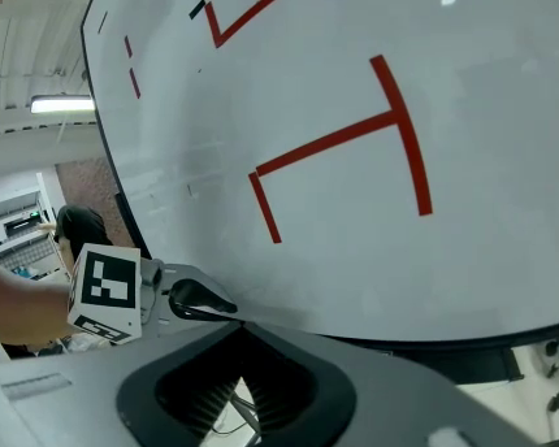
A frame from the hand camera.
- Check whether the distance from the camera to the spot at pixel 282,273 exceeds 30 cm. Answer yes or no.
- No.
- Depth to the spot at pixel 389,209, please. Roughly is fine.
- 15 cm.
- Distance of the spot at pixel 393,94 from the lens? Roughly is fine.
- 12 cm.
